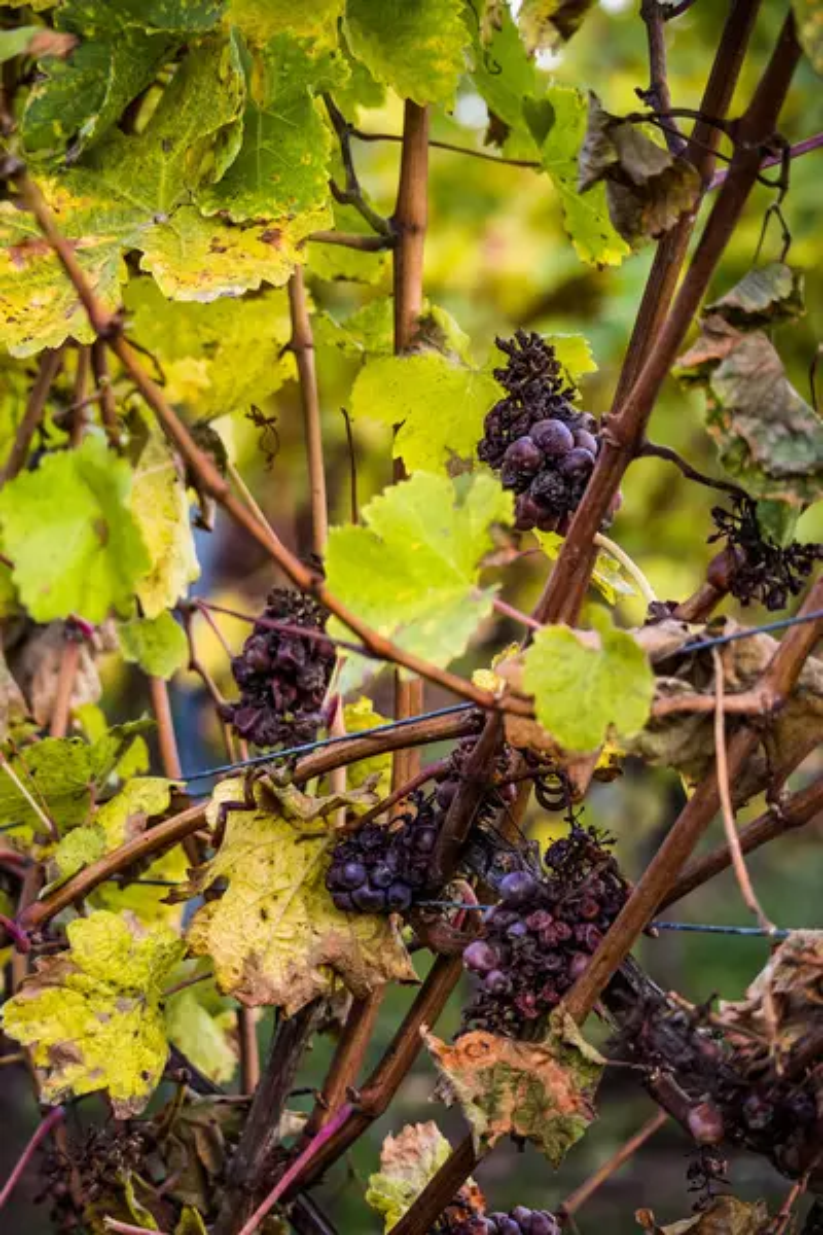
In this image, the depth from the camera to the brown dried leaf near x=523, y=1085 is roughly 716 mm.
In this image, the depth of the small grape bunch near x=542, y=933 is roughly 718 mm.
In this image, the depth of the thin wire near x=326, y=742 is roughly 787 mm.
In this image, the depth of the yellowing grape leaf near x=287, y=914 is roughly 793 mm.
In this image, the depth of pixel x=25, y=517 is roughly 677 mm.
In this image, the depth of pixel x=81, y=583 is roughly 678 mm.
